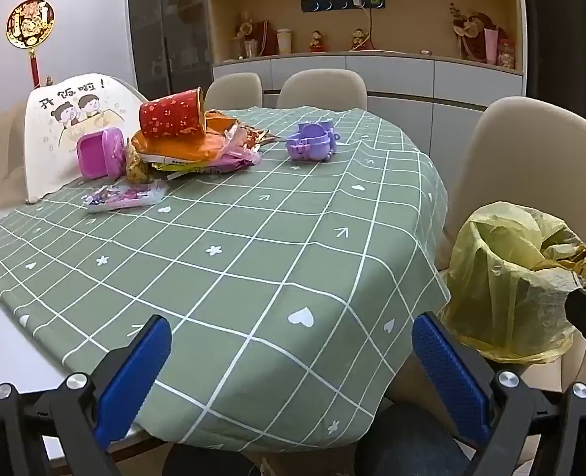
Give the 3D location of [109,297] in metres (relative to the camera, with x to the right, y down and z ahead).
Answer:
(-0.141, 0.046, 0.198)

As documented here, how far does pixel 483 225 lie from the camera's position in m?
0.357

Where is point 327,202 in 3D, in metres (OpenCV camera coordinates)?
(0.036, -0.037, 0.306)

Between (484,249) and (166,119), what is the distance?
1.396ft

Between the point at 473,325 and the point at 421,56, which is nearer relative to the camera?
the point at 473,325

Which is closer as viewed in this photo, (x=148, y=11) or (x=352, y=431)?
(x=352, y=431)

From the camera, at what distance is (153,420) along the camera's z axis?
11.8cm

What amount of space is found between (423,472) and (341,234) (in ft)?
0.954

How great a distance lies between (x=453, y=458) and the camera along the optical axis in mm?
252

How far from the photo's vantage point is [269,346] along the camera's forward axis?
6.40 inches

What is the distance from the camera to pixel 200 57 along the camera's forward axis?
159.3cm

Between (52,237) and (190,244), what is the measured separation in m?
0.210

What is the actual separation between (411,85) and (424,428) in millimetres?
1312

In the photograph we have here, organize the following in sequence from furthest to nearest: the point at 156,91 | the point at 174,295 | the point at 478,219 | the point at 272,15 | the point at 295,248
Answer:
the point at 156,91
the point at 272,15
the point at 478,219
the point at 295,248
the point at 174,295

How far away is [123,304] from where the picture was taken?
0.192m

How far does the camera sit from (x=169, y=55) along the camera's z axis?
1.673m

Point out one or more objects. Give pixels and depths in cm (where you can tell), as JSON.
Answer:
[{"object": "purple toy", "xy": [313, 141], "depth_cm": 38.9}, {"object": "green checked tablecloth", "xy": [244, 276], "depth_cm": 21.6}, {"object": "loose wrapper", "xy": [126, 198], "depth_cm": 33.3}, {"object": "pink box", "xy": [99, 158]}, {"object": "yellow bag", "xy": [515, 276], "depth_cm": 26.6}, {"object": "white cover", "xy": [67, 129], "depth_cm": 47.6}]

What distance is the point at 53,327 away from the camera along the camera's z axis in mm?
161
